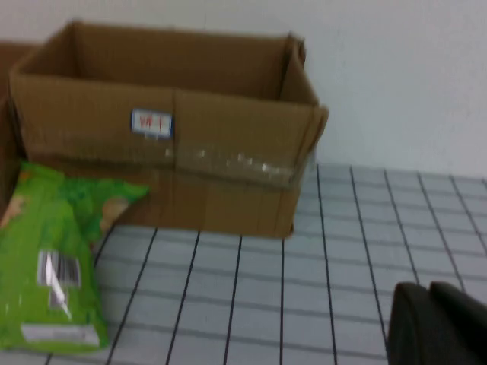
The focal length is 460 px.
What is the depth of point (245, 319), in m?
0.438
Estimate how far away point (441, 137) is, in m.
0.640
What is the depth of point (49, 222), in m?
0.393
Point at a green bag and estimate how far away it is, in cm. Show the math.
Location: (54, 258)
Edges: (36, 350), (80, 179)
Apparent size = √((80 − 36)² + (350 − 179)²) = 177 px
Actual size ≈ 15.6 cm
Distance = focal length × actual size ÷ apparent size = 460 × 15.6 ÷ 177 = 40.5 cm
